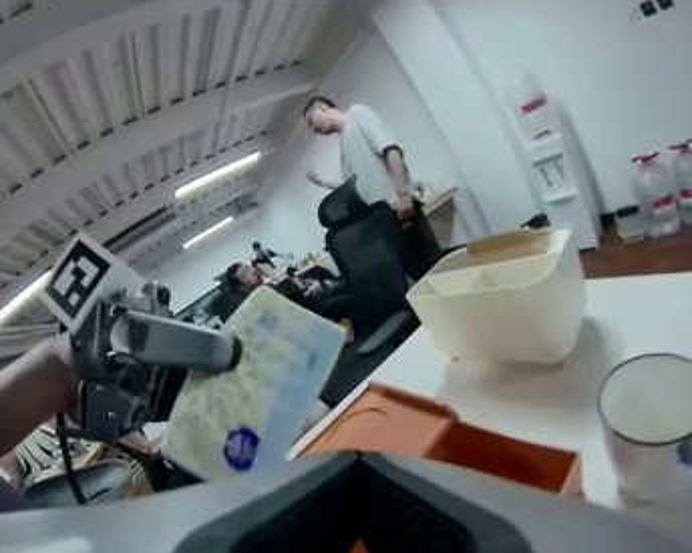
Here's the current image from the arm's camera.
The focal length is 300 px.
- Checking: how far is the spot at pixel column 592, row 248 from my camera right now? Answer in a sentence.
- It's roughly 1683 millimeters from the lens.
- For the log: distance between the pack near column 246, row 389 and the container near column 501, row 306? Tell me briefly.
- Around 263 millimeters.
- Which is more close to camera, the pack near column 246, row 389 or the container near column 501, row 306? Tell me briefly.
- The pack, it seems.
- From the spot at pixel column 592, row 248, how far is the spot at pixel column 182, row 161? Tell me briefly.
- Straight line: 4425 millimeters.
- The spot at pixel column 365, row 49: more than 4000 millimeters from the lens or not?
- no
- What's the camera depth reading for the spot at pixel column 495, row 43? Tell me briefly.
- Around 1763 millimeters.
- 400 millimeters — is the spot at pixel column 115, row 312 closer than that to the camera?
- yes
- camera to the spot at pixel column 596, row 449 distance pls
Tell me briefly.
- Estimated at 188 millimeters.
